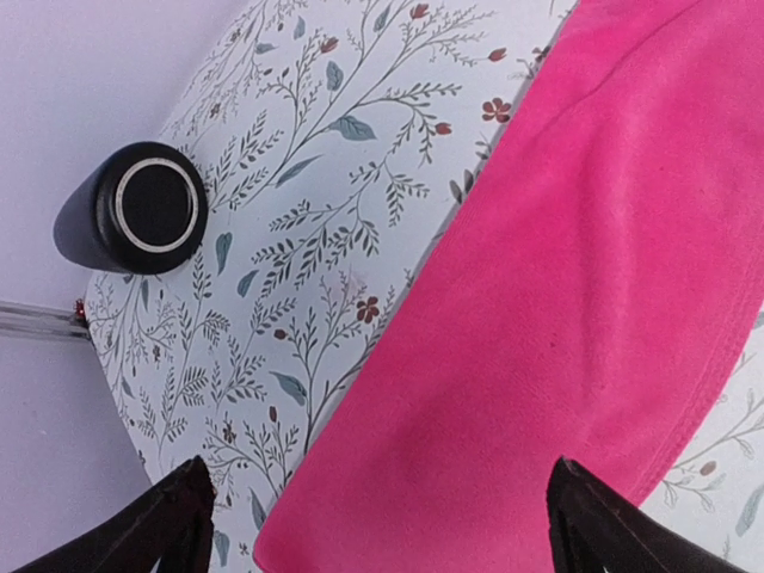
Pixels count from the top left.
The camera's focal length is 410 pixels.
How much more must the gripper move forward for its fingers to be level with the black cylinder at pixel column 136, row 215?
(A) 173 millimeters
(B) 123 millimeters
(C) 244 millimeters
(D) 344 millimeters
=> A
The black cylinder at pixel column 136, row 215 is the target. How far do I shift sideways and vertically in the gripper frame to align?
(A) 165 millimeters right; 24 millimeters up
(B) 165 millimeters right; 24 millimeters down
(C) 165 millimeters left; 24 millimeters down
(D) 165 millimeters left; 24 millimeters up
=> D
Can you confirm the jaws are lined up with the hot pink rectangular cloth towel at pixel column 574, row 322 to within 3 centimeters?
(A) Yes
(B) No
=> B
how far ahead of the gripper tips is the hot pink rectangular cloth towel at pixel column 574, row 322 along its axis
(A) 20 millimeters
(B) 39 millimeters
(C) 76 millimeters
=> C
